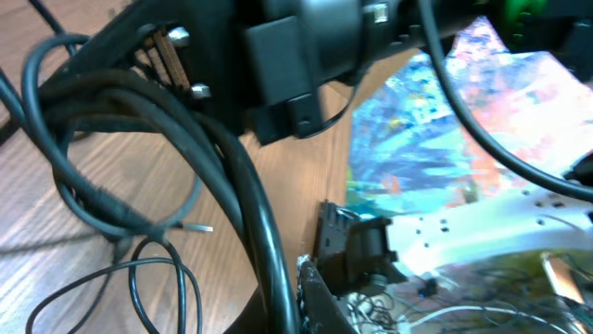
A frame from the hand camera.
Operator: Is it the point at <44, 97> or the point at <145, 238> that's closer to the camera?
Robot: Weighing the point at <44, 97> against the point at <145, 238> for camera distance, the nearer is the point at <44, 97>.
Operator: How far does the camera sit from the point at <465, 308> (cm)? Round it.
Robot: The depth at the point at <465, 308> is 111 centimetres.
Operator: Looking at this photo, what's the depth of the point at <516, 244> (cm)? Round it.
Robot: The point at <516, 244> is at a depth of 30 centimetres.
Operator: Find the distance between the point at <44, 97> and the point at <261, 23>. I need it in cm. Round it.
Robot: The actual distance between the point at <44, 97> and the point at <261, 23> is close to 9 centimetres.
